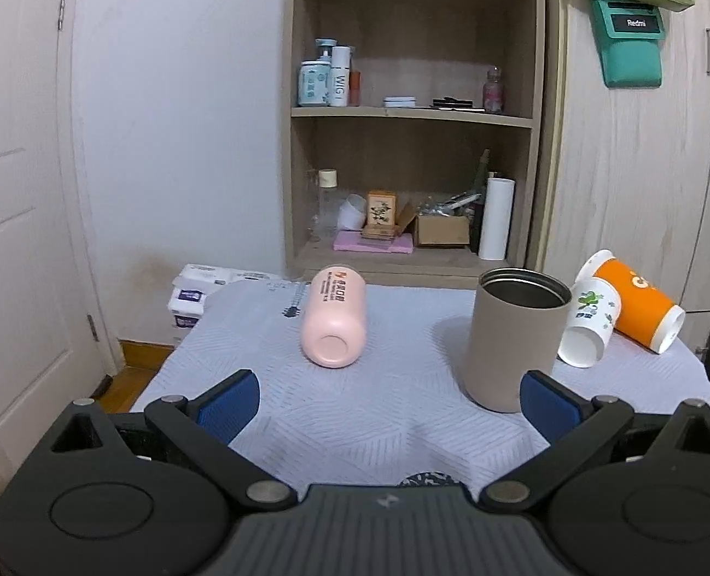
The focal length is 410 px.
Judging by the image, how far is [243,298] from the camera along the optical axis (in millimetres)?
497

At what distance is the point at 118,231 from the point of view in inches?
48.04

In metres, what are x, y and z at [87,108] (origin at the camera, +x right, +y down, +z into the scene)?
(-0.897, -0.579, 1.039)

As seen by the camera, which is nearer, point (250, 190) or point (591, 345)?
point (591, 345)

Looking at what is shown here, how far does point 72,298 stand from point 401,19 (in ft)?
4.34

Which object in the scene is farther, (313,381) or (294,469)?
(313,381)

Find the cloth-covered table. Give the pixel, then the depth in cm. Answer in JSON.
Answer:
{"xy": [380, 422], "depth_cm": 30.6}

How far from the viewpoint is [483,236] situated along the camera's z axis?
847 mm

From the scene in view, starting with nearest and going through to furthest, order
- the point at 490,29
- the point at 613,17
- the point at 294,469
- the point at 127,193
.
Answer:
1. the point at 294,469
2. the point at 613,17
3. the point at 490,29
4. the point at 127,193

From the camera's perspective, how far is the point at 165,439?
0.261ft

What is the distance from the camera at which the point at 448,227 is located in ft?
2.90

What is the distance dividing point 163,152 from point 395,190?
0.72 metres

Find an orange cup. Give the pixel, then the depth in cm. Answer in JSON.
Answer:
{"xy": [635, 305], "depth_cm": 38.2}

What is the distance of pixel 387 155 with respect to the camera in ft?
3.25

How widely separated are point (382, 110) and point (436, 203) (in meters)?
0.38

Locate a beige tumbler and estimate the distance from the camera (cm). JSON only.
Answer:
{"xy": [514, 338], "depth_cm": 27.8}

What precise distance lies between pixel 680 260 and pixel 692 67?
418mm

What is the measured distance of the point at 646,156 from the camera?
0.60m

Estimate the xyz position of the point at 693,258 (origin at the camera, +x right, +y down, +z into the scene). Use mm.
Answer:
(738, -61, 665)

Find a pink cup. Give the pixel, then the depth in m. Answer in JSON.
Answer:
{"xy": [334, 324], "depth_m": 0.348}

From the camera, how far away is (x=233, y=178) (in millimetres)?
1131

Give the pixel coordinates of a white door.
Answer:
[3,215]
